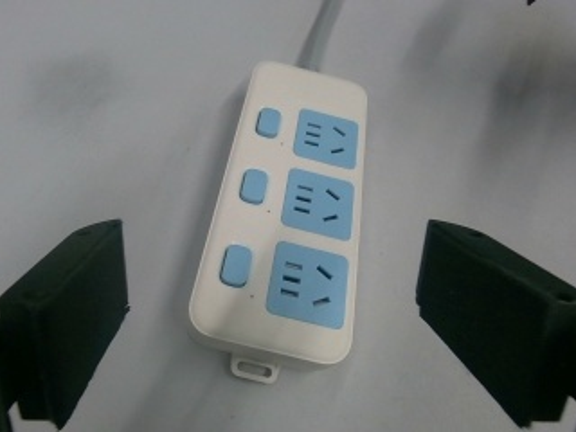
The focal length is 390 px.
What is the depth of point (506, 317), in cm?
7.3
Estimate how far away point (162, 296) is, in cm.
19.3
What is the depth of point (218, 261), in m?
0.174
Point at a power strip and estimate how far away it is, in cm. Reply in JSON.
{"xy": [276, 283], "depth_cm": 17.2}
